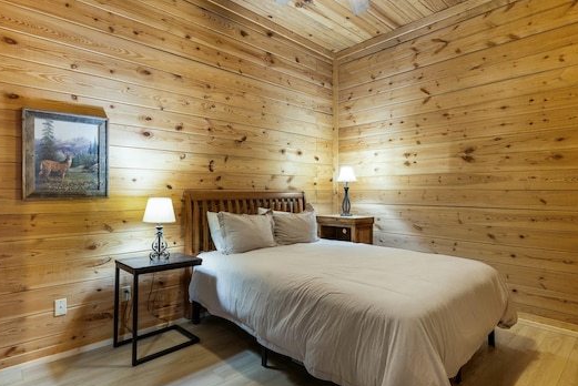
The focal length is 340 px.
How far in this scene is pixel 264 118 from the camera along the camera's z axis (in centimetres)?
375

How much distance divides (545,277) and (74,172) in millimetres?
3873

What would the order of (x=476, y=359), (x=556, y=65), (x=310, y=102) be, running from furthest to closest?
1. (x=310, y=102)
2. (x=556, y=65)
3. (x=476, y=359)

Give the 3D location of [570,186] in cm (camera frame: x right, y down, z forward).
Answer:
(231, -5, 280)

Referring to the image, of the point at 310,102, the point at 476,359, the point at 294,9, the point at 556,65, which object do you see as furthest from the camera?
the point at 310,102

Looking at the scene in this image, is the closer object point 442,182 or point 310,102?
point 442,182

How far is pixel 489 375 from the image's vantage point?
2173 millimetres

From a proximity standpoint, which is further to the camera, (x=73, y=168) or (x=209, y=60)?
(x=209, y=60)

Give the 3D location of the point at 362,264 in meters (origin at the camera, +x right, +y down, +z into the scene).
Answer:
(0.51, 0.50, 2.38)

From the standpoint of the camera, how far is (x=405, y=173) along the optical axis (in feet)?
12.7

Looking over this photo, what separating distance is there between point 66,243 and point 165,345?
1048mm

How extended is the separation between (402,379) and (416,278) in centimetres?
66

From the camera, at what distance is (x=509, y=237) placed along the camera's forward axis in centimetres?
312

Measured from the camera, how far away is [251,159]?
3.62m

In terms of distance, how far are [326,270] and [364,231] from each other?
1691 mm

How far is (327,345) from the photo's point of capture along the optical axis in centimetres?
178

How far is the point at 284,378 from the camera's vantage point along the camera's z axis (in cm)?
216

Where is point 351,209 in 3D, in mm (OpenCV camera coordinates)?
(805, 205, 4411)

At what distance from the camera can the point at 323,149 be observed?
4482mm

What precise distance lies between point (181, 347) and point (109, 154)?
156 cm

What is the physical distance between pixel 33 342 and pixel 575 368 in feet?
11.8

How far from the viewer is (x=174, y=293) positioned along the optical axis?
3021 millimetres

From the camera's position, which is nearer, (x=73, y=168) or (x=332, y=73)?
(x=73, y=168)
